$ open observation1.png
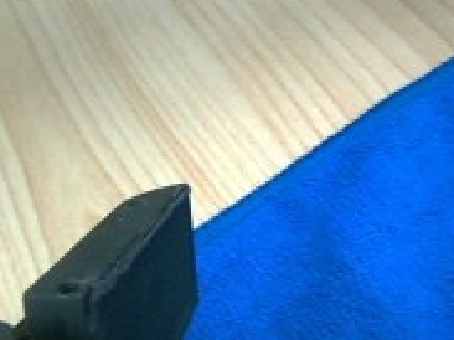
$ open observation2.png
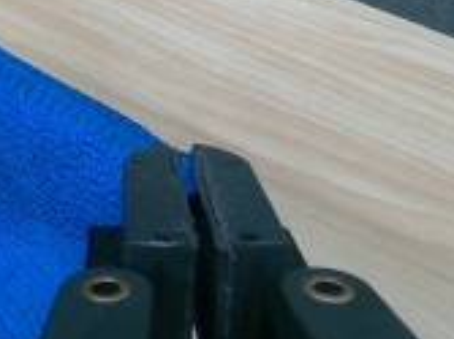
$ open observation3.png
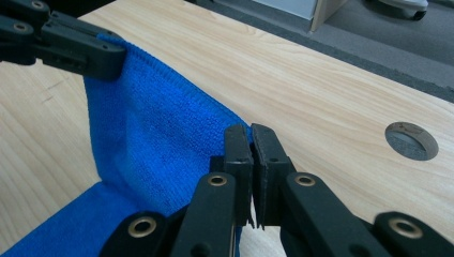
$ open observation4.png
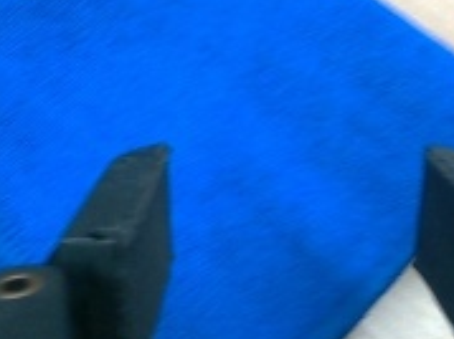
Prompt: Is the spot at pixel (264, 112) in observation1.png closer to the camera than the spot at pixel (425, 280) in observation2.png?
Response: Yes

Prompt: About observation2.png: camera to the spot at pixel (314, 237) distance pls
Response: Approximately 24.7 cm

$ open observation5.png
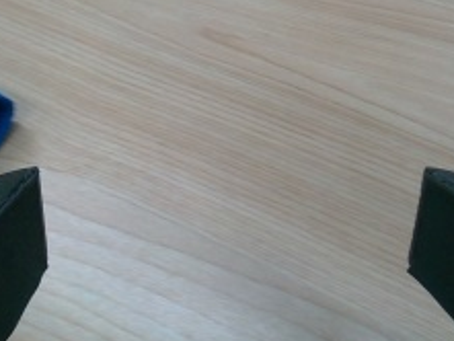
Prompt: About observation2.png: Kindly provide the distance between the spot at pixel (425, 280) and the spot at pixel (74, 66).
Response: Approximately 18.6 cm

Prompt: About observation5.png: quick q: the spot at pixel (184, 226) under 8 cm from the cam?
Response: No

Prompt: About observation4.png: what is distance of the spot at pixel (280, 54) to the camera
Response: Approximately 16.8 cm

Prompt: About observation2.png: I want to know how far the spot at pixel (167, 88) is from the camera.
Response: Approximately 28.8 cm

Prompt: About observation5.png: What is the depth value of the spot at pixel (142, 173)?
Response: Approximately 16.7 cm

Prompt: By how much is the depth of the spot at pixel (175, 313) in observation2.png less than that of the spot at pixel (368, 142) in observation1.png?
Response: 7.8 cm

